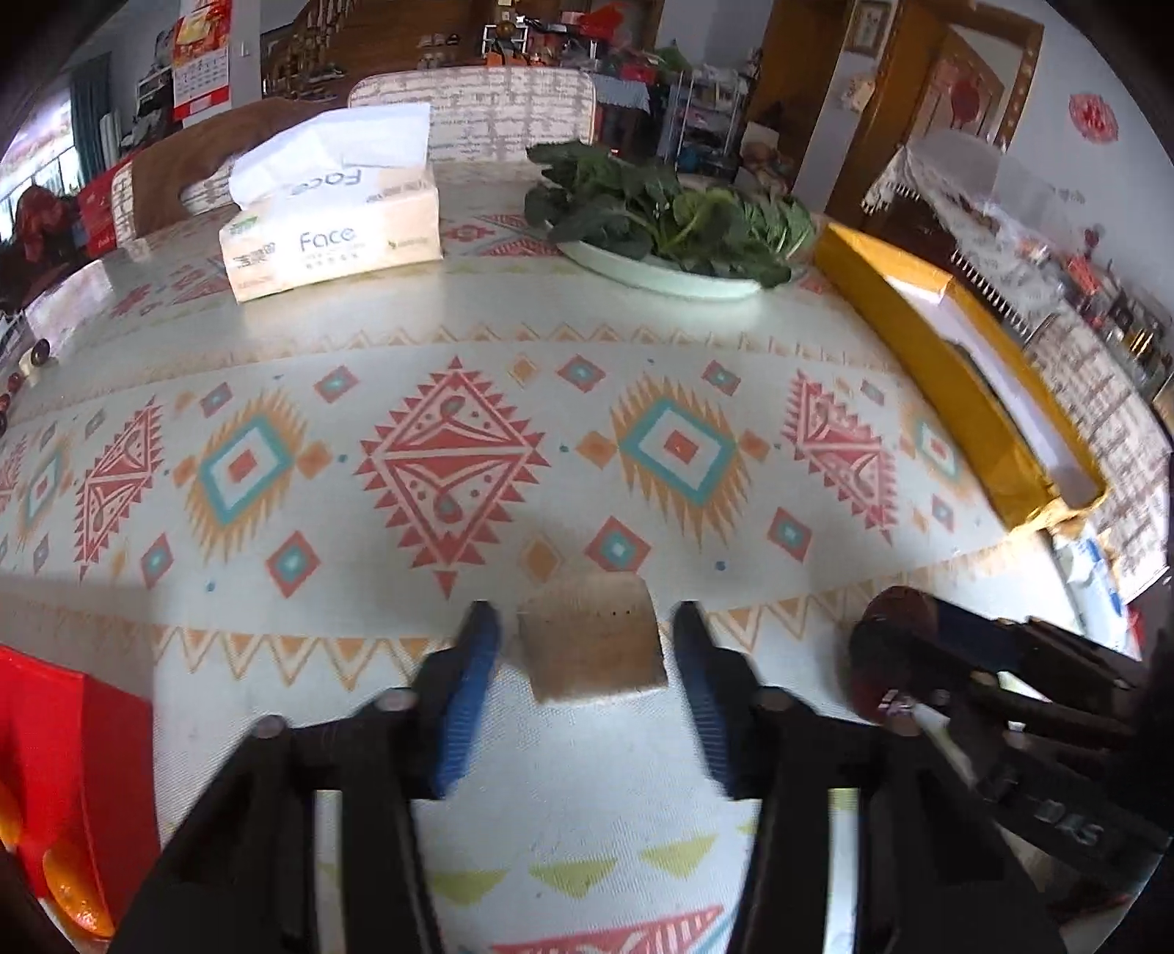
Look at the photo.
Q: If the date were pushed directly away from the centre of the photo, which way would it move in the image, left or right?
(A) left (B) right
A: B
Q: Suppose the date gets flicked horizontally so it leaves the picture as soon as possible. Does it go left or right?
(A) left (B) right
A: B
